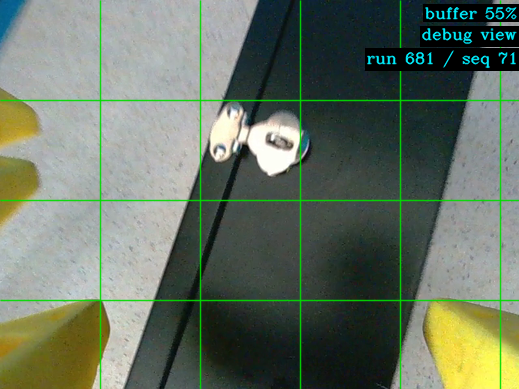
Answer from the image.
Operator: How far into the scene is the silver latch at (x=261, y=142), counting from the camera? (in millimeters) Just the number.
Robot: 119
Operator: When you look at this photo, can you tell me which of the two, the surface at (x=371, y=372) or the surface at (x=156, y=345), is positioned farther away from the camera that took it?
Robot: surface at (x=156, y=345)
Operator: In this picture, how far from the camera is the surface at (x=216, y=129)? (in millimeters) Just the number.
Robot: 127
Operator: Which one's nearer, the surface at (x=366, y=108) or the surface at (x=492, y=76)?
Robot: surface at (x=366, y=108)
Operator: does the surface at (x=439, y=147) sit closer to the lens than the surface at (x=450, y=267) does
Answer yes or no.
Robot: Yes.
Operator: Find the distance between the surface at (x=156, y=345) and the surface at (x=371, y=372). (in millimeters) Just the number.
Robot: 76
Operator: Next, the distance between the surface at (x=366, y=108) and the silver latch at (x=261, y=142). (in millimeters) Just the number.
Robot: 39
